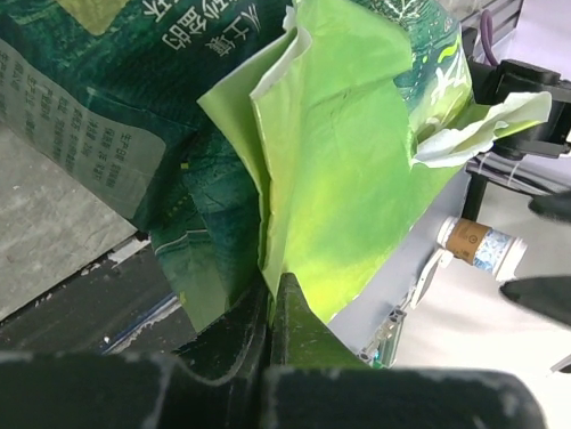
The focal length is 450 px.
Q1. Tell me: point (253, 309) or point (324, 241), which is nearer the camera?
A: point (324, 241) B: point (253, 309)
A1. B: point (253, 309)

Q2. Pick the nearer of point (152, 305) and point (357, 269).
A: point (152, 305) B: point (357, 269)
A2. B: point (357, 269)

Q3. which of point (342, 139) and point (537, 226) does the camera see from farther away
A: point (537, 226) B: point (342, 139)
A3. A: point (537, 226)

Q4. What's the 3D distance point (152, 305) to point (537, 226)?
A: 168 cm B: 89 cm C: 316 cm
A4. B: 89 cm

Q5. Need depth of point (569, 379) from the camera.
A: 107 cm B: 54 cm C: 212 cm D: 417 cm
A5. A: 107 cm

